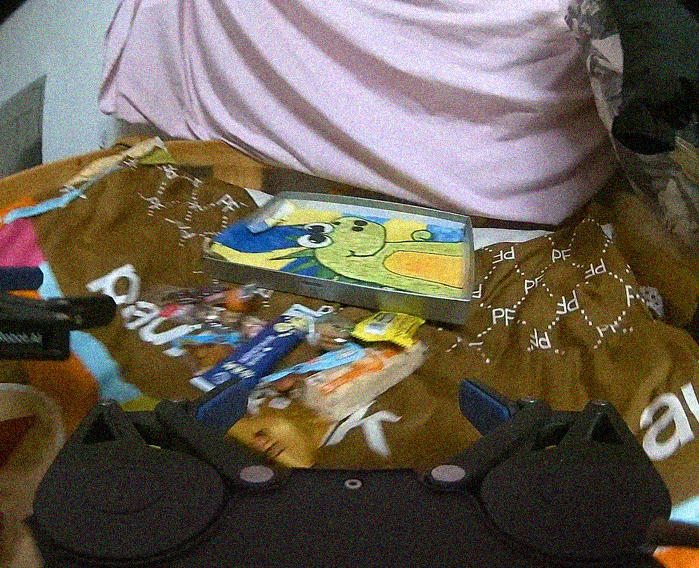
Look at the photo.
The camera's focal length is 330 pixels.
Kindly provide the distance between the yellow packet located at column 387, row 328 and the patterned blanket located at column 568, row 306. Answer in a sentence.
The distance of the yellow packet located at column 387, row 328 from the patterned blanket located at column 568, row 306 is about 24.2 cm.
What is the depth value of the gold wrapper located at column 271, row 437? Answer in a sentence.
In this image, the depth of the gold wrapper located at column 271, row 437 is roughly 19.3 cm.
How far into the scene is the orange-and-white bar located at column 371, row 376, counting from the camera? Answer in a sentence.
The orange-and-white bar located at column 371, row 376 appears at a camera distance of 26.2 cm.
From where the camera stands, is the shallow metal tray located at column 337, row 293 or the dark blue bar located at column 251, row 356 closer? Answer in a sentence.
Looking at the shallow metal tray located at column 337, row 293 and the dark blue bar located at column 251, row 356, the camera sits closer to the dark blue bar.
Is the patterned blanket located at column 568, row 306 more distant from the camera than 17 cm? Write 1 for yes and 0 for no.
1
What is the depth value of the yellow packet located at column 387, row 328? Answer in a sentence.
The z-distance from the camera to the yellow packet located at column 387, row 328 is 29.5 cm.
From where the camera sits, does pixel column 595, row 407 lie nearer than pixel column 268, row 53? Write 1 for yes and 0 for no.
1
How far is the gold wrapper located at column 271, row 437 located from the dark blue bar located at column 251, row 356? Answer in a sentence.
The dark blue bar located at column 251, row 356 lies at a distance from the gold wrapper located at column 271, row 437 of about 10.7 cm.
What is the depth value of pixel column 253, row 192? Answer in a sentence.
In this image, the depth of pixel column 253, row 192 is roughly 58.4 cm.
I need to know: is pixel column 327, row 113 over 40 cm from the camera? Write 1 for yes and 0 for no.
1
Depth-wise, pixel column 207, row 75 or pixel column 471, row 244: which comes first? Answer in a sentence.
Pixel column 207, row 75 and pixel column 471, row 244 differ in depth, and the closer of them is pixel column 471, row 244.
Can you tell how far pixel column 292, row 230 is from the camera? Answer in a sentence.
The distance from the camera to pixel column 292, row 230 is 53.8 cm.
